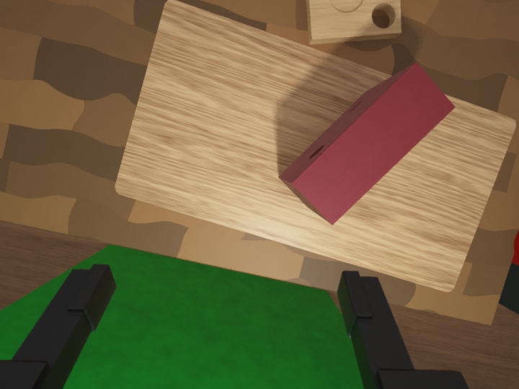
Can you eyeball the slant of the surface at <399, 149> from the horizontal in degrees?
0

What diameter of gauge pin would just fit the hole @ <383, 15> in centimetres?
3.4

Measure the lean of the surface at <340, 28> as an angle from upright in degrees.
90

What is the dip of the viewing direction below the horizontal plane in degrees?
84

